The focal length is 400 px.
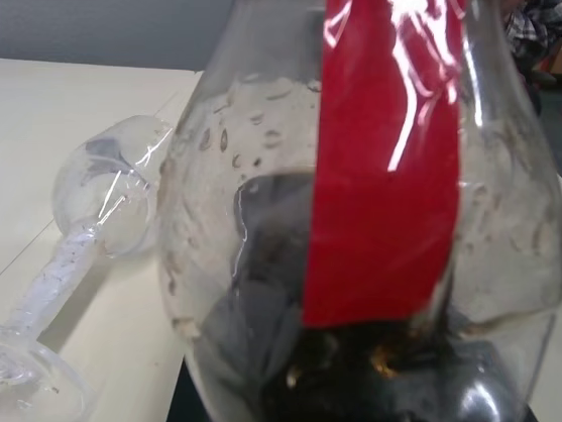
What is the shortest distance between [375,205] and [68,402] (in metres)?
0.170

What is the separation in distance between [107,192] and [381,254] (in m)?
0.191

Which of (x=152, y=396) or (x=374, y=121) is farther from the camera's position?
(x=152, y=396)

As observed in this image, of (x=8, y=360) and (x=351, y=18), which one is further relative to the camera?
(x=8, y=360)

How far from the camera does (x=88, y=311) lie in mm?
213

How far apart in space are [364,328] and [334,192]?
2.4 centimetres

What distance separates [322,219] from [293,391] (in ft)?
0.092

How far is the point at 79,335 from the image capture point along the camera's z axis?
200 mm

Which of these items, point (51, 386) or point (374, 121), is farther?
point (51, 386)

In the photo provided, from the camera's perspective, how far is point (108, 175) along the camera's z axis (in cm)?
22.2

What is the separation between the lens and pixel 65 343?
0.196 m

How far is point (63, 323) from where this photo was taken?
0.206m

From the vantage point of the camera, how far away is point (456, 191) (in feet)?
0.245

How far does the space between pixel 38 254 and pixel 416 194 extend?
0.826 feet

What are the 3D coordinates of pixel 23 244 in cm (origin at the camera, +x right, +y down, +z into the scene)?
(-16.6, 2.2, 25.7)

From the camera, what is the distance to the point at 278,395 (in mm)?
61

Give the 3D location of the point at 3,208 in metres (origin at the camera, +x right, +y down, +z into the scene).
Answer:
(-0.201, -0.002, 0.290)

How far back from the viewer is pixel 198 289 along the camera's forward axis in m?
0.135

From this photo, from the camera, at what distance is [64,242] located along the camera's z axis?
0.200m

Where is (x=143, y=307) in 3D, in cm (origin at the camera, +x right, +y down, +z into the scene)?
(-7.5, 5.3, 21.6)

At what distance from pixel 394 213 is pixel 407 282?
1.2cm
